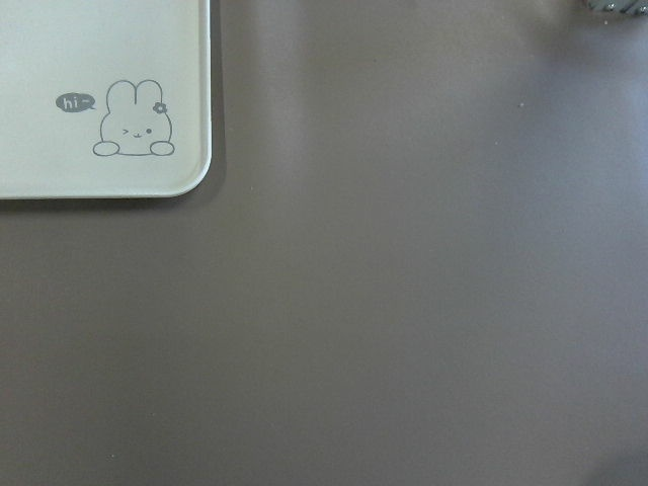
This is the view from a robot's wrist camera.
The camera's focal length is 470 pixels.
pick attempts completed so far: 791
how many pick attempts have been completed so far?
791 pick attempts have been completed so far.
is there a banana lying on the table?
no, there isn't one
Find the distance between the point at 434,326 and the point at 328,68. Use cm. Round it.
23 centimeters
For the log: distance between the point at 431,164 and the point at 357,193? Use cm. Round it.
7 centimeters
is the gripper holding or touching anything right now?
it doesn't look like the gripper is holding or touching anything.
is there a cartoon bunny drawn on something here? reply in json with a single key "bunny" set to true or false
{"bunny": true}
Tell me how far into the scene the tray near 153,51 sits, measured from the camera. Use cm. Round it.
38 centimeters
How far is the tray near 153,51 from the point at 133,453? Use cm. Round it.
30 centimeters
